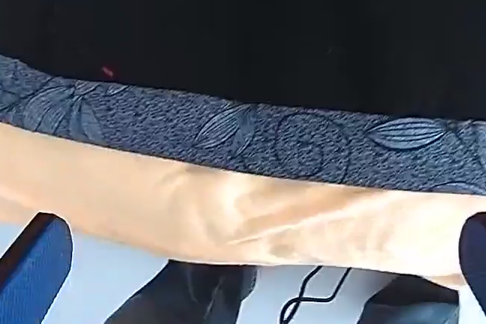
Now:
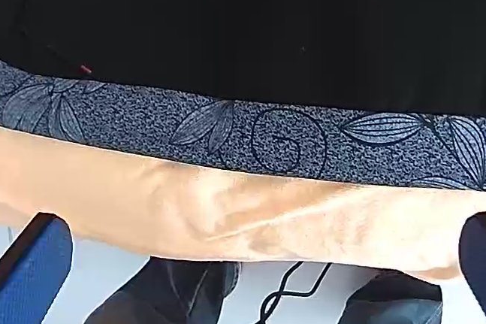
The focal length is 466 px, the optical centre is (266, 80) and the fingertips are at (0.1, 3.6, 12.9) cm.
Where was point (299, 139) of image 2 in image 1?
[322, 144]
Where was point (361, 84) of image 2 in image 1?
[383, 89]
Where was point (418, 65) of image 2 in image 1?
[441, 70]
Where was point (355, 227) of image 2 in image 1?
[377, 232]
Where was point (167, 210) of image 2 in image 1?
[188, 213]
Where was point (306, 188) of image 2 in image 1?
[329, 192]
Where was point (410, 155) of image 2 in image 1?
[434, 161]
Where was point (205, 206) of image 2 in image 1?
[226, 210]
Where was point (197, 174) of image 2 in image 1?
[220, 177]
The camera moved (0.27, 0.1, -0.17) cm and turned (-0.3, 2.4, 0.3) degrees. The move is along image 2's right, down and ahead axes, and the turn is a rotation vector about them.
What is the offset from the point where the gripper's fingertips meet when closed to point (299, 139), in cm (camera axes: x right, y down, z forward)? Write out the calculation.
Same point in image 1: (322, 144)
Lens distortion: small
With the camera's turn undone = (322, 144) rotated by (0.3, -2.4, -0.3) degrees = (303, 141)
Shift in x = 303 - 299 = 4 px, too small to triangulate
Estimated depth ≈ 29.5 cm
Right of the camera = (x - centre x) * depth / focal length = (299 - 266) * 29.5 / 466 = 2.1 cm
Down from the camera = (y - centre y) * depth / focal length = (139 - 80) * 29.5 / 466 = 3.7 cm
Offset = (right, down, depth) - fingertips = (2.1, 3.7, 29.5) - (0.1, 3.6, 12.9) = (2.0, 0.1, 16.6) cm
Between the fingers? no
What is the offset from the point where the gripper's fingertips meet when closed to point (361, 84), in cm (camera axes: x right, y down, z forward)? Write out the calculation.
Same point in image 1: (383, 89)
Lens distortion: small
With the camera's turn undone = (383, 89) rotated by (0.3, -2.4, -0.3) degrees = (362, 86)
Shift in y = 86 - 84 = 2 px, too small to triangulate
Estimated depth ≈ 28.4 cm
Right of the camera = (x - centre x) * depth / focal length = (361 - 266) * 28.4 / 466 = 5.8 cm
Down from the camera = (y - centre y) * depth / focal length = (84 - 80) * 28.4 / 466 = 0.2 cm
Offset = (right, down, depth) - fingertips = (5.8, 0.2, 28.4) - (0.1, 3.6, 12.9) = (5.7, -3.4, 15.5) cm
Between the fingers? no
